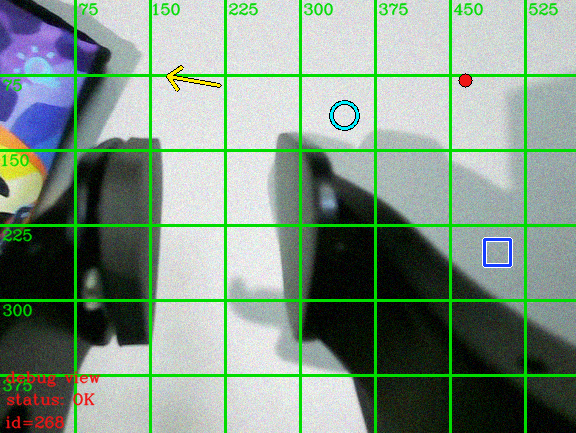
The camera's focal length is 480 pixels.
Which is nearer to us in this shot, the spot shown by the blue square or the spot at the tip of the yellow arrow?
The spot shown by the blue square

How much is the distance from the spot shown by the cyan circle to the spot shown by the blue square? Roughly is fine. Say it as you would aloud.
Seven centimetres

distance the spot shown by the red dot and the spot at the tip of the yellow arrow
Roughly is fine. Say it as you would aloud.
Twelve centimetres

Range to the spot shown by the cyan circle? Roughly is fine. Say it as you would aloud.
Twenty centimetres

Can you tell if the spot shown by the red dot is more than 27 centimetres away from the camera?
No

